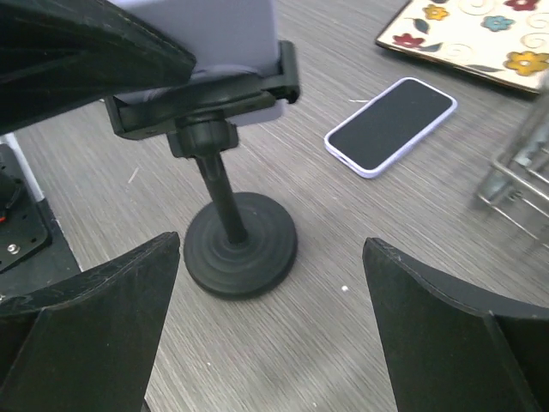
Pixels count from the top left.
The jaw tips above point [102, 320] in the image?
yes
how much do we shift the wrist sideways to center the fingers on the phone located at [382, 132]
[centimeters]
12.0 cm to the right
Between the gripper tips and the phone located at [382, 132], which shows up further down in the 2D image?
the gripper tips
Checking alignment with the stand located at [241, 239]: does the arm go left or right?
left
